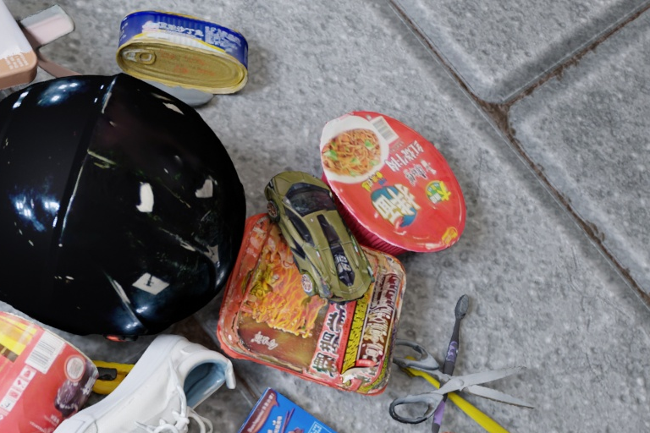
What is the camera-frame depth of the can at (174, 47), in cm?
87.9
